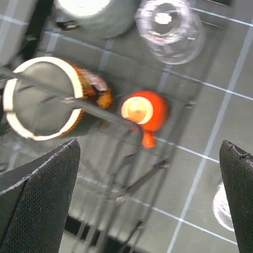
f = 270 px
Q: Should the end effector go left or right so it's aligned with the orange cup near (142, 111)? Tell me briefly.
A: The orange cup near (142, 111) is positioned to the gripper's left.
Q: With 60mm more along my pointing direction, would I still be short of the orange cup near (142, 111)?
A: yes
